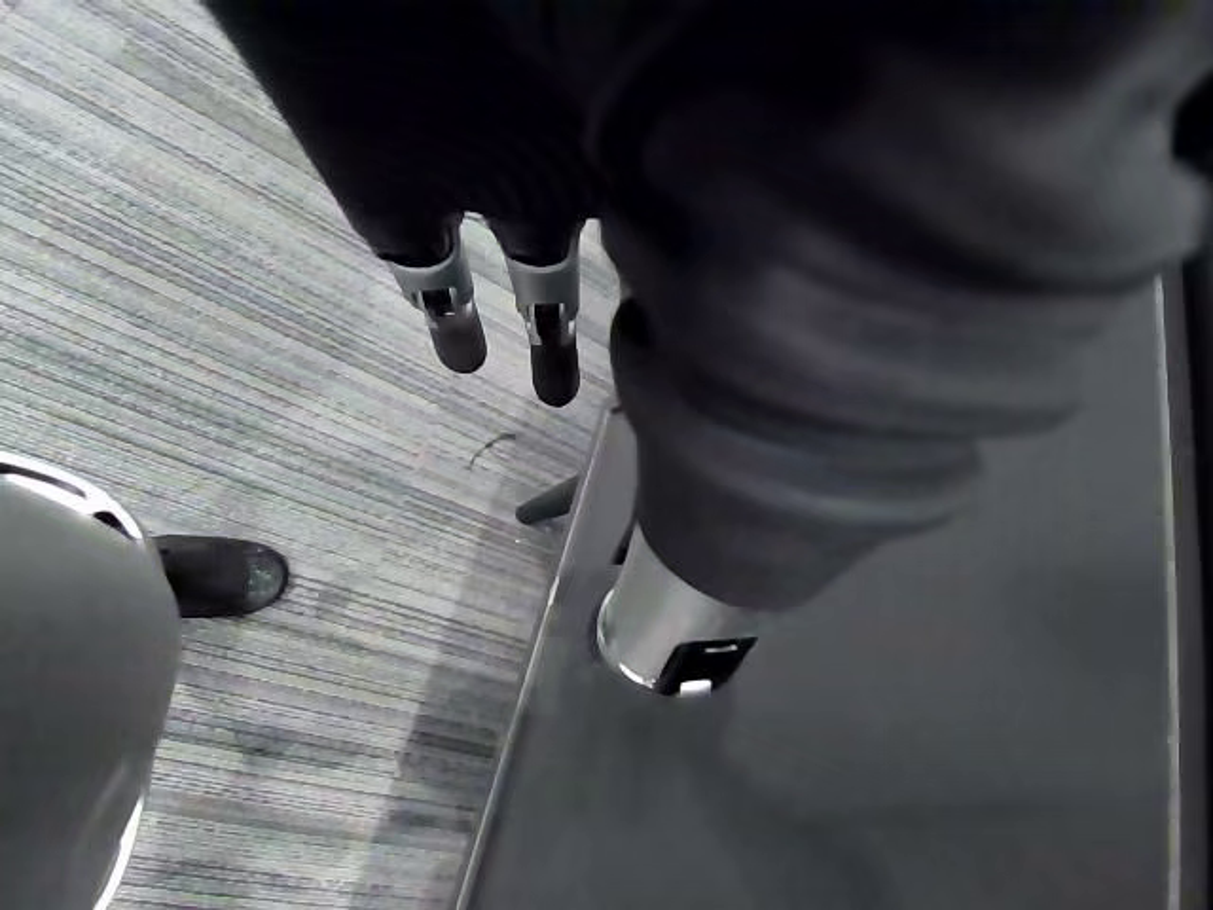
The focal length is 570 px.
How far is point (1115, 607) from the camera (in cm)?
13.3
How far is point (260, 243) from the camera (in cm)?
54.5
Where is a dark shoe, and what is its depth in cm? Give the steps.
Location: (218, 575)
Opposite edges: (220, 537), (220, 617)
Apparent span = 617 - 537 = 80 px
Actual span: about 6.5 cm
Distance from the camera = focal length * actual span / apparent span = 570 * 6.5 / 80 = 46.3 cm
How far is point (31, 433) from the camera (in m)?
0.45
